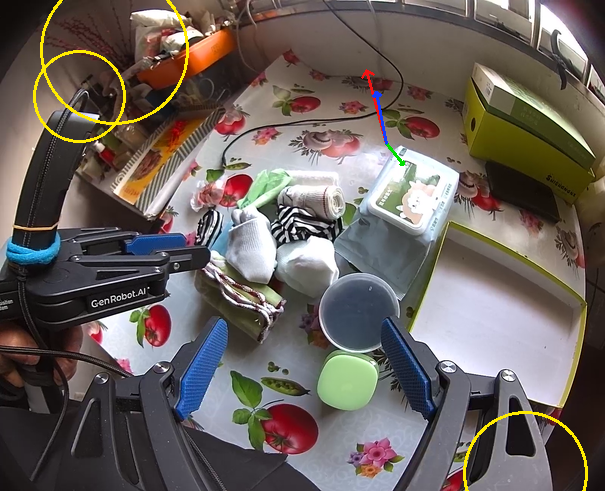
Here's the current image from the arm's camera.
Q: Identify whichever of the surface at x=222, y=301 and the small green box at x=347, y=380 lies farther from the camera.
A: The surface at x=222, y=301.
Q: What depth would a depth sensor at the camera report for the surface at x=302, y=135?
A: 38.3 cm.
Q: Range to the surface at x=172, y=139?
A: 51.1 cm.
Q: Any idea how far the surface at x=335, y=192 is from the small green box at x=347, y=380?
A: 19.9 cm.
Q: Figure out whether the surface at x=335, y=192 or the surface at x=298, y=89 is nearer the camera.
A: The surface at x=335, y=192.
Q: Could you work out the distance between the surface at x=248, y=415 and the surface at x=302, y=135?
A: 44.6 cm.
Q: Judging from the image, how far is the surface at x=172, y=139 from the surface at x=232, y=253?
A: 49.8 cm.
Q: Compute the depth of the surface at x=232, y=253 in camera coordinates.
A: 25.1 cm.
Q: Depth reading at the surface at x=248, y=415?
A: 22.7 cm.
